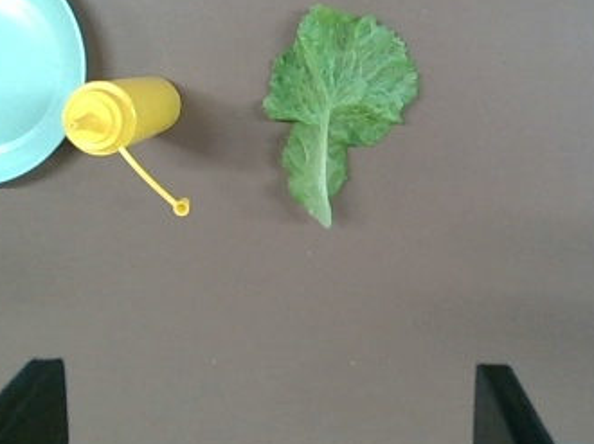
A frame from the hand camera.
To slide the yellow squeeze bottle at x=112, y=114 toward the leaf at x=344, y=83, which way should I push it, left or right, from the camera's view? Right.
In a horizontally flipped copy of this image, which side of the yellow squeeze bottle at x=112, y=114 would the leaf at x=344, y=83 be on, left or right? Left.
